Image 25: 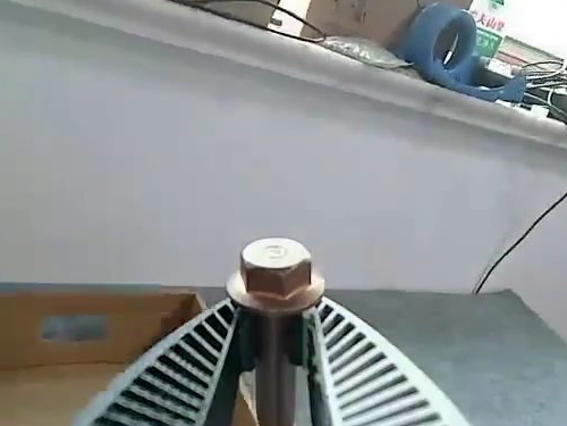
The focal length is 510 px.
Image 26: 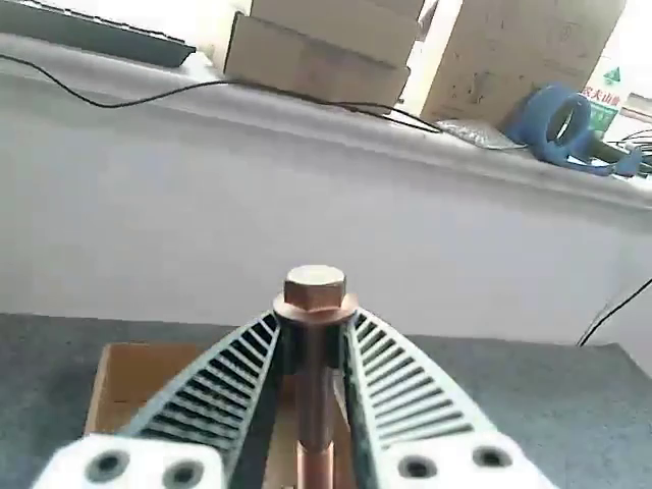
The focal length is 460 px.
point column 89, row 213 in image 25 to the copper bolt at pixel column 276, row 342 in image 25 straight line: 39.4 centimeters
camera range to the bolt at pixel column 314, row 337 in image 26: 11.2 centimeters
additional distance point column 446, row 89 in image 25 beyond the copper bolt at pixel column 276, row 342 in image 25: 43.2 centimeters
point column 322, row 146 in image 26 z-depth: 45.3 centimeters
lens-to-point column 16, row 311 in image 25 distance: 35.0 centimeters
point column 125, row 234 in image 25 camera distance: 49.1 centimeters
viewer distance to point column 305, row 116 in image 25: 52.0 centimeters
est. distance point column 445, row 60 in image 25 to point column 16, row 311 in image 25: 46.8 centimeters
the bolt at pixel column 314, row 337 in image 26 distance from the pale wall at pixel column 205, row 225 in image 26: 36.5 centimeters
